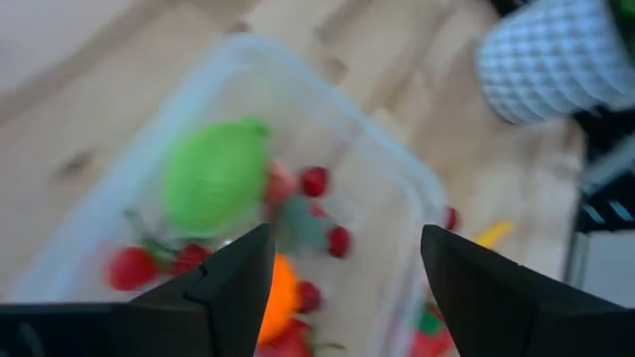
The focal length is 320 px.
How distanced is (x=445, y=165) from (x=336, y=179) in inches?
5.34

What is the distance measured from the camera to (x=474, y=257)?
0.261 feet

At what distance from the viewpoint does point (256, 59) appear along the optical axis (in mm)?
246

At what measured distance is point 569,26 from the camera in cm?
30.9

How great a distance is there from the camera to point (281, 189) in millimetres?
205

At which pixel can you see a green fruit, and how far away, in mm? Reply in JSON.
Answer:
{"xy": [215, 176], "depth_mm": 165}

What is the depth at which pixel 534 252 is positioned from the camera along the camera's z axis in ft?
1.241

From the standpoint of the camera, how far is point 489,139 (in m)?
0.375

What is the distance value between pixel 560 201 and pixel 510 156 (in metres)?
0.114

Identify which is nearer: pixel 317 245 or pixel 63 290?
pixel 63 290

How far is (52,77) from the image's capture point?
7.10 inches

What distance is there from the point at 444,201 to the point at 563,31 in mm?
205

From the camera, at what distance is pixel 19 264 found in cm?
16.0

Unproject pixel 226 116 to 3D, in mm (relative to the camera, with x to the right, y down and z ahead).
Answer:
(-66, -47, 226)

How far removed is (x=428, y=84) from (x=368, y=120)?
9.8 cm

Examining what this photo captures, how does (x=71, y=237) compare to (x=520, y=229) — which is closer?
(x=71, y=237)

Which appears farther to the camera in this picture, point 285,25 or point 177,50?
point 285,25

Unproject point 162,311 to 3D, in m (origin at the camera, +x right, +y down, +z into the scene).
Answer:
(-0.022, 0.018, 0.044)
